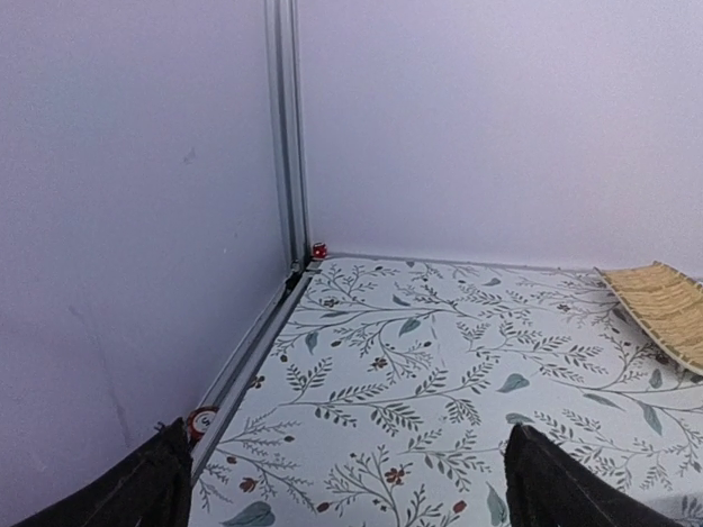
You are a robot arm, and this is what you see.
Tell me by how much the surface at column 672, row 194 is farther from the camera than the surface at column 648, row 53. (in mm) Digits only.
70
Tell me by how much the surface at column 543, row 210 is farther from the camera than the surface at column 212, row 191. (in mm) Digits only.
120
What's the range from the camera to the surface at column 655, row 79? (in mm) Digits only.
344
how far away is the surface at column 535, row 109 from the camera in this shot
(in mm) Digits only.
407
